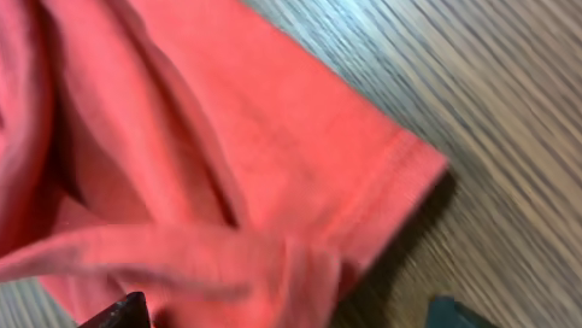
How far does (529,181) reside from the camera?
0.102 m

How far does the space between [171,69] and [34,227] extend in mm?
72

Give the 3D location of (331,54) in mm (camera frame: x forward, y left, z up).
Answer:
(125, -13, 35)

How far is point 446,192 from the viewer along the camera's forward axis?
110 mm

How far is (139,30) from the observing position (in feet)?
0.480

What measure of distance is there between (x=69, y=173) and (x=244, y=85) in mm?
73

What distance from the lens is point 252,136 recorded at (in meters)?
0.121

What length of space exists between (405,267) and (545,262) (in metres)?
0.036

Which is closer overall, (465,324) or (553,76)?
(465,324)

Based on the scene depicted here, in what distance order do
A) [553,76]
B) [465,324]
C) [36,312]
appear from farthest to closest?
1. [36,312]
2. [553,76]
3. [465,324]

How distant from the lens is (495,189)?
106 mm

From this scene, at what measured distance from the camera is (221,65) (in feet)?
0.430

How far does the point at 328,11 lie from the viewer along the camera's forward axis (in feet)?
0.416

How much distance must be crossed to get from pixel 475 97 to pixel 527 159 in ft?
0.071

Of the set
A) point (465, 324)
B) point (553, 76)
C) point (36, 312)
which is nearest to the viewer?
point (465, 324)

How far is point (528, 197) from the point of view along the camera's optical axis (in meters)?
0.102

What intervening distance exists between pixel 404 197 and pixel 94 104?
4.38 inches

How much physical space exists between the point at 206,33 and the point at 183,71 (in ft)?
0.051

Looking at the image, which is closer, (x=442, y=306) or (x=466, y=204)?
(x=442, y=306)

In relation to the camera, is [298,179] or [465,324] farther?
[298,179]

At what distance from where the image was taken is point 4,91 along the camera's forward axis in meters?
0.152

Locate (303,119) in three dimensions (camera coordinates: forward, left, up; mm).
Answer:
(119, -4, 13)

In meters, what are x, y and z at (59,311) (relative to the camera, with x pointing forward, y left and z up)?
(0.170, 0.101, -0.065)
